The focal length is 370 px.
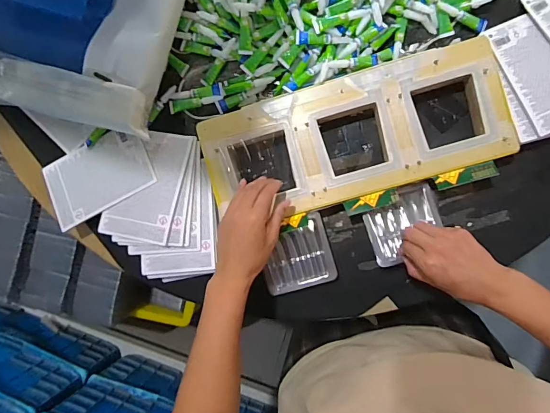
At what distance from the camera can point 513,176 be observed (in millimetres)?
521

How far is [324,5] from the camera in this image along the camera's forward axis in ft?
1.71

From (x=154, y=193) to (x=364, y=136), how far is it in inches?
12.91

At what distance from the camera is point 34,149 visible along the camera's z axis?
641 millimetres

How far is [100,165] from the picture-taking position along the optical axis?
1.959 ft

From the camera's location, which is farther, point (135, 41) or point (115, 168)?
point (115, 168)

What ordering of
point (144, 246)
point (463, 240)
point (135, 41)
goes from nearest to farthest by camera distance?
point (463, 240) < point (135, 41) < point (144, 246)

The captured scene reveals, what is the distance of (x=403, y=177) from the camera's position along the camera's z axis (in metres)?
0.51

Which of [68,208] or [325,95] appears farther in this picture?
[68,208]

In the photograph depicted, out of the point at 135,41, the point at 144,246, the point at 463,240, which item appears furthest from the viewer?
the point at 144,246

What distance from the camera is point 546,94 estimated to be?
1.574ft

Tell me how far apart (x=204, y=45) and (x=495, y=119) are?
435mm

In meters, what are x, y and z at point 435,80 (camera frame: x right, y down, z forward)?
(0.224, -0.176, 0.503)

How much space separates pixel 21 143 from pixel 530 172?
2.614ft

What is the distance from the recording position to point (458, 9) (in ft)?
1.67

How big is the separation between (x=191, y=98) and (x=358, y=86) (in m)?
0.25

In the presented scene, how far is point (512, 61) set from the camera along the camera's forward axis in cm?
49.5

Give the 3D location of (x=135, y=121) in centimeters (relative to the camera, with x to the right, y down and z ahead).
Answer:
(-19.3, -11.9, 53.0)

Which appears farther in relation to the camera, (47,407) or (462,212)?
(47,407)

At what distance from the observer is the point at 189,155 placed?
570 millimetres

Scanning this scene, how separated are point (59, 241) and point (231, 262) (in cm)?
47.0

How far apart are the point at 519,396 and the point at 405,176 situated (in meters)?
0.29

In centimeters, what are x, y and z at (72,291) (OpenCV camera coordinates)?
(-39.2, 16.5, 75.2)
